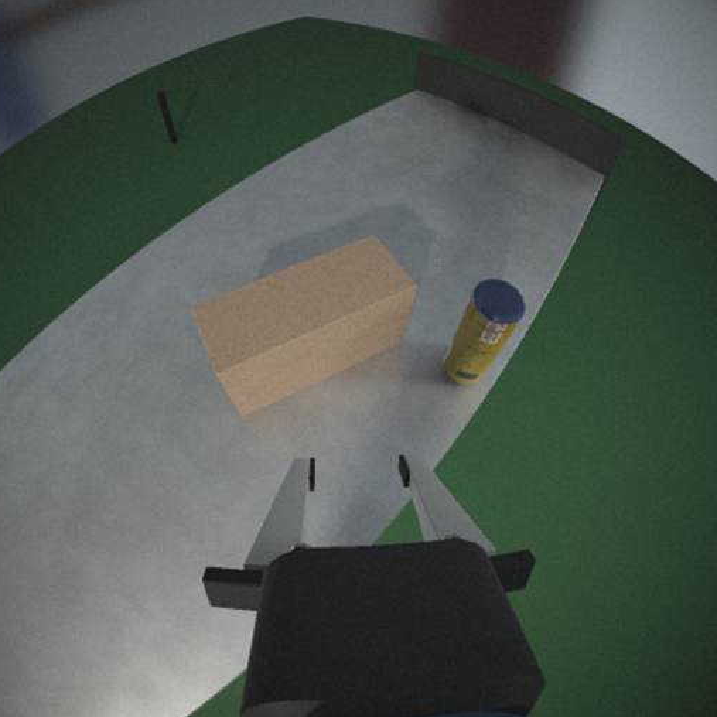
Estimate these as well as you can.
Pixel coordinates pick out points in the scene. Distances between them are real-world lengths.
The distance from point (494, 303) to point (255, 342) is 21.9 cm.
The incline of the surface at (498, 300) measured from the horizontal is 0 deg.
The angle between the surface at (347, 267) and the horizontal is 0 deg.
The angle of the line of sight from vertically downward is 29 deg.
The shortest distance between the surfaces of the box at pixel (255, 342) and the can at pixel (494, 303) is 5.3 cm.
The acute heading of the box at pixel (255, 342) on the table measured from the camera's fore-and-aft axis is 56 deg.
